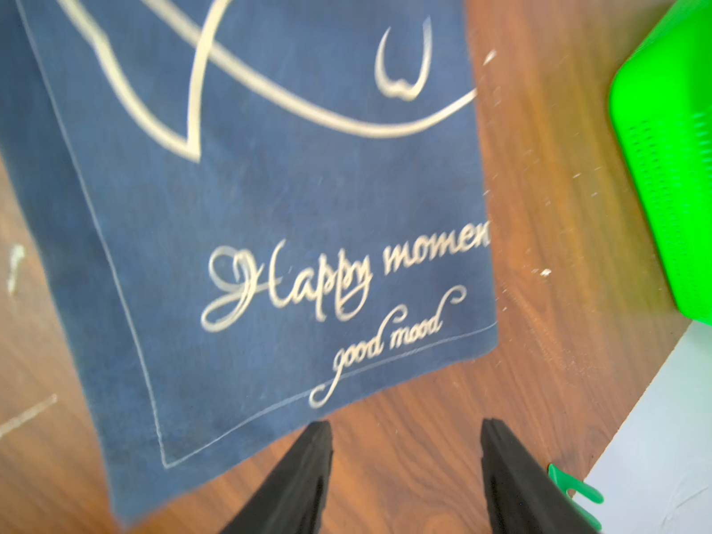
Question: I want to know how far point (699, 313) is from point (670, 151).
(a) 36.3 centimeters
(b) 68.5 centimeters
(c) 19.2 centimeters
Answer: c

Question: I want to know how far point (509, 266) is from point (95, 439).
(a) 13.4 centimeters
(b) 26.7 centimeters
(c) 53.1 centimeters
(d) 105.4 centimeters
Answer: b

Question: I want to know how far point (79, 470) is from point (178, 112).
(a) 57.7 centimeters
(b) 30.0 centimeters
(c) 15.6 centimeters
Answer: c

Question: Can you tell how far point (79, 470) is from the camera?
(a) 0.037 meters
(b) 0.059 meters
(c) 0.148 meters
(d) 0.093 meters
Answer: c

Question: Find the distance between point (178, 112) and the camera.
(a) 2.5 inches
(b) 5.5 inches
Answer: b

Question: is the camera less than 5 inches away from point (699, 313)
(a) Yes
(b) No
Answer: b

